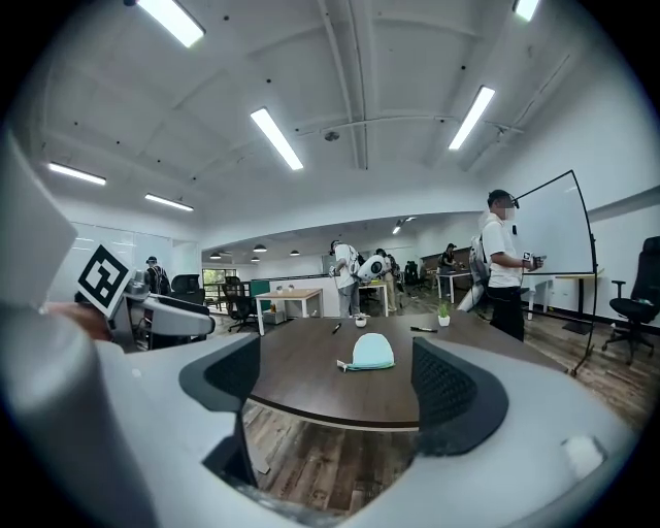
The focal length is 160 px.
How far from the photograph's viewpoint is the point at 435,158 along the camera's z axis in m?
2.514

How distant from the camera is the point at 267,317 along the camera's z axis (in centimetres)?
315.8

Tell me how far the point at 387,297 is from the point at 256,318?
284.8cm

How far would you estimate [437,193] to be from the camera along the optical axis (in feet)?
9.152

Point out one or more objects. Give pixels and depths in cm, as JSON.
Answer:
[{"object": "pouch", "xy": [371, 352], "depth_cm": 53.4}]

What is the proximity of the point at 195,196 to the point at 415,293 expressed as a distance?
7367mm

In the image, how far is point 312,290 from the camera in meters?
2.923

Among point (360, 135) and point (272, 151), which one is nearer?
point (360, 135)

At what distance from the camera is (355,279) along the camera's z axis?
7.470 feet

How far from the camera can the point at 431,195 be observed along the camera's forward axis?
2.823 meters

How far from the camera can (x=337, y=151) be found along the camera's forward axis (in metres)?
2.787

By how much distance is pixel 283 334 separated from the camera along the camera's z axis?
0.829 m

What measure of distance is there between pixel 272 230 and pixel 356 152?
252.1 cm

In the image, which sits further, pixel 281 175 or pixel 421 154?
pixel 281 175

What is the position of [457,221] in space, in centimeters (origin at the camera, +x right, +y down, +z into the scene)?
(342.2, -111.2, 357.0)

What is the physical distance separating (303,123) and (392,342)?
10.318 feet

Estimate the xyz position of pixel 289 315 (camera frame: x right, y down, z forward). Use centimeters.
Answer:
(-99.9, 121.9, 336.9)
